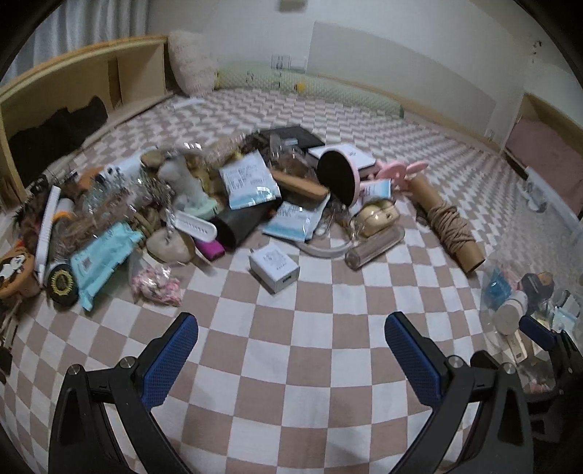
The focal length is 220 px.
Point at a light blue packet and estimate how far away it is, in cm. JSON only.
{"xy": [250, 183], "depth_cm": 28.3}
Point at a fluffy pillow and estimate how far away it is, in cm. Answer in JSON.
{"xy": [195, 76], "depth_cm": 63.8}
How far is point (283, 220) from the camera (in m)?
0.296
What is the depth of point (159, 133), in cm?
43.4
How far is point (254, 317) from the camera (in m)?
0.212
